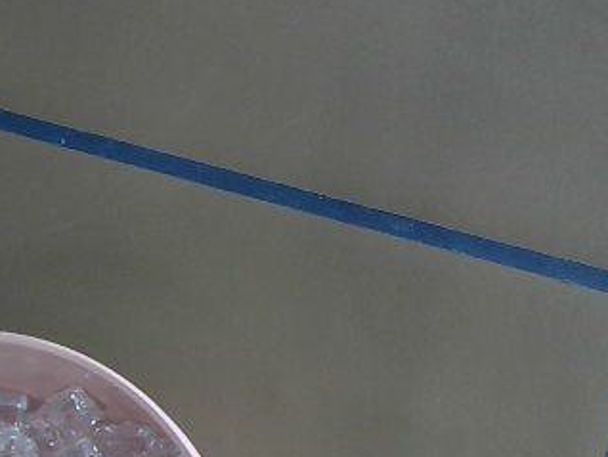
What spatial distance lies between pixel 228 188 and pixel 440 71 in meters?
0.116

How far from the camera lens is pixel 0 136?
0.444 m

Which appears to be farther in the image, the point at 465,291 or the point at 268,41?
the point at 268,41

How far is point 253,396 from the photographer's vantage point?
1.332 ft

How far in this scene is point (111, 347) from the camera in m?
0.418

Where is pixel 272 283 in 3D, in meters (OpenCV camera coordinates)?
(-0.014, 0.026, 0.414)

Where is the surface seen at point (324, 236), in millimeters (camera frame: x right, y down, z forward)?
(10, 4, 416)

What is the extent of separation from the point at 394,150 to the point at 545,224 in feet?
0.260

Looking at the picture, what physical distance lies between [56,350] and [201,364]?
0.100 metres

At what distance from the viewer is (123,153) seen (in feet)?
1.425

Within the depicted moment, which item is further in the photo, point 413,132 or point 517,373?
point 413,132

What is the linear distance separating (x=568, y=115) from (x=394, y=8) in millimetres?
99

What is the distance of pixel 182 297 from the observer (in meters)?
0.419

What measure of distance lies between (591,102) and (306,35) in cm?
14.1

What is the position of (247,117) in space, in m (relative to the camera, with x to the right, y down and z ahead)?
(-0.027, -0.053, 0.431)

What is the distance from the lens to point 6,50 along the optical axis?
0.452 metres

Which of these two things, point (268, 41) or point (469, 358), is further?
point (268, 41)

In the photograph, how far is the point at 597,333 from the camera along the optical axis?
0.392 m

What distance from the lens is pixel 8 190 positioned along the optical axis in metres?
0.439

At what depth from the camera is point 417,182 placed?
415mm

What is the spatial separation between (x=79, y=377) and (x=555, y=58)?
0.850ft
